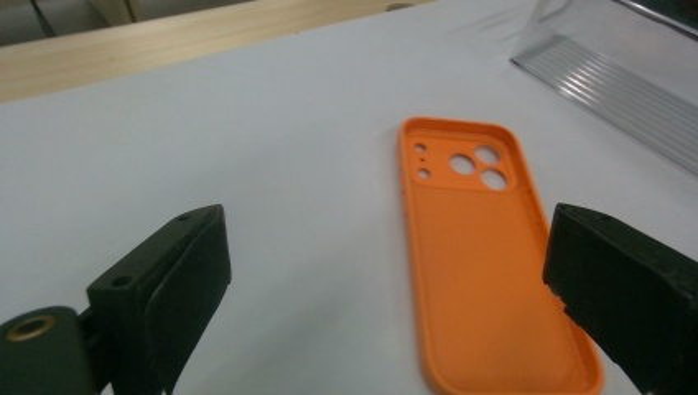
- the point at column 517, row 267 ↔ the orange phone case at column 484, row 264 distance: 0.017 metres
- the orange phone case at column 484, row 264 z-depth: 0.179 metres
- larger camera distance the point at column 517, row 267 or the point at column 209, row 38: The point at column 209, row 38
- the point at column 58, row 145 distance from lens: 0.190 metres
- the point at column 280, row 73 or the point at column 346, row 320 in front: The point at column 346, row 320
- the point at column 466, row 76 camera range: 0.283 metres
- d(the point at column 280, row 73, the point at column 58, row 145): 0.138 metres
